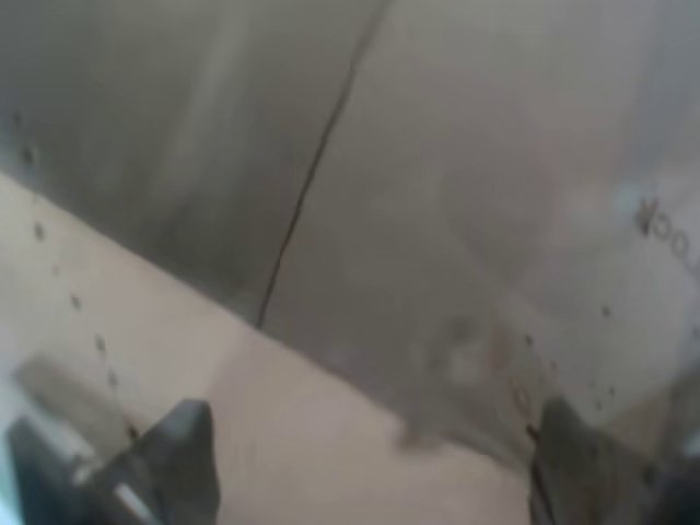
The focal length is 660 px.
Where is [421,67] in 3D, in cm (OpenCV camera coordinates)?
(3.7, -10.4, 35.5)

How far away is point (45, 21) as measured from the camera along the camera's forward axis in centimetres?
39.9

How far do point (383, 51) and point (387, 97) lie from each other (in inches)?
0.94

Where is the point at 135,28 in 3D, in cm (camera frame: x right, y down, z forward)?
(-12.6, -13.6, 39.0)

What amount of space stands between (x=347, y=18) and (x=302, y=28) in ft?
0.087

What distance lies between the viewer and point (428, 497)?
1.020 feet

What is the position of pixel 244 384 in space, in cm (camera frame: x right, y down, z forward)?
(-5.1, 5.7, 31.6)

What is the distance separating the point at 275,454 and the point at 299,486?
1.8 centimetres

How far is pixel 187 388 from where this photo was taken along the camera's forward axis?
1.000 feet

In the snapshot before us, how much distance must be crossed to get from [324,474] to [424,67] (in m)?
0.212

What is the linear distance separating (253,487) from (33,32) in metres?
0.302

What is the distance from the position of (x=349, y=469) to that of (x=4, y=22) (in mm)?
332

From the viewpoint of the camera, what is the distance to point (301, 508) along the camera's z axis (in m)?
0.282

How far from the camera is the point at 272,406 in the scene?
31.3 centimetres

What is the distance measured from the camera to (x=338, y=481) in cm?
29.8

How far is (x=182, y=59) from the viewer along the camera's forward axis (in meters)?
0.394

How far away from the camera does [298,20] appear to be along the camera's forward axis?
366 millimetres

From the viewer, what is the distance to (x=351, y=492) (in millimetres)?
296
